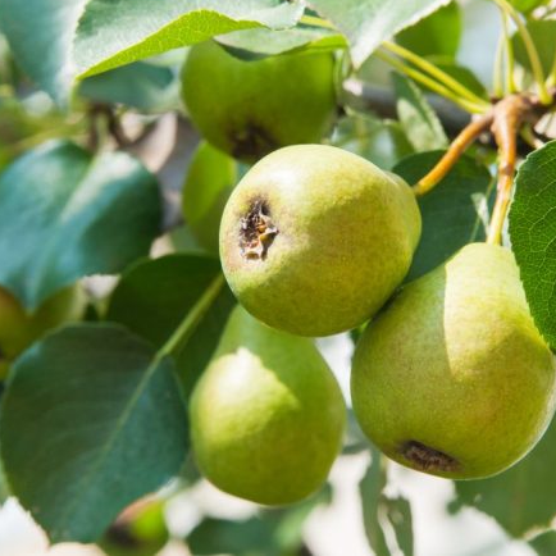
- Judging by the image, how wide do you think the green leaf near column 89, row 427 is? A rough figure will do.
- 6 centimetres
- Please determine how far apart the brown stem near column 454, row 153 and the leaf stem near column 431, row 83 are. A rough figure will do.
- 6 centimetres
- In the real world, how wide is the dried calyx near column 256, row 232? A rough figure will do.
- 1 centimetre
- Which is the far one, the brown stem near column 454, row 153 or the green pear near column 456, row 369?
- the brown stem
